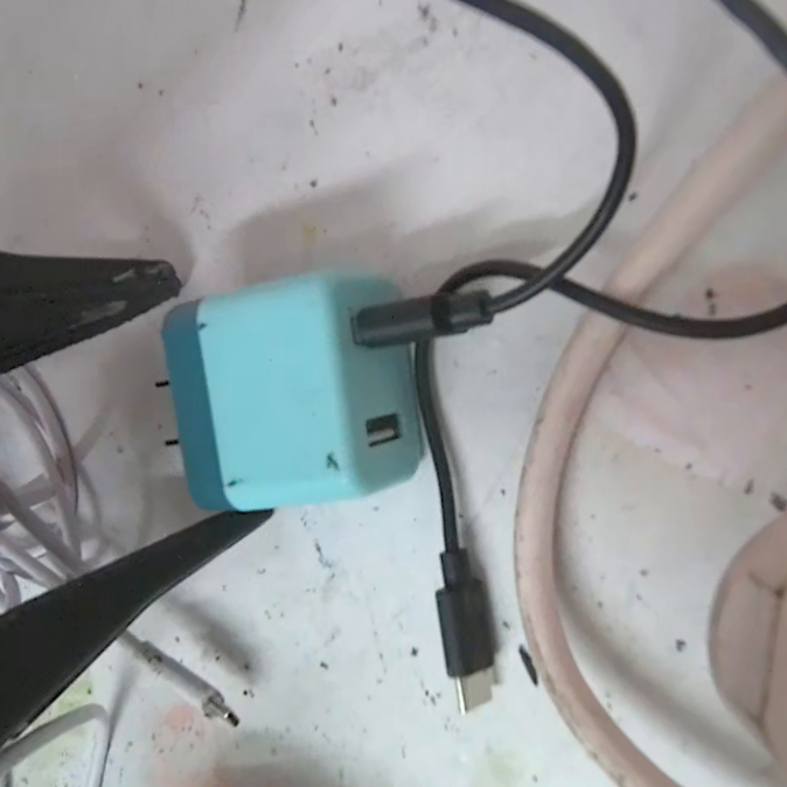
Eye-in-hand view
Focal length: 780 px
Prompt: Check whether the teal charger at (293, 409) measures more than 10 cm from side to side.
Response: No

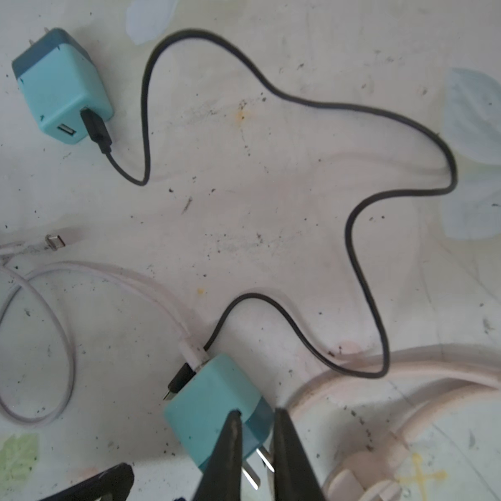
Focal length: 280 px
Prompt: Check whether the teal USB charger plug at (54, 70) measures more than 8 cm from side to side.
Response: No

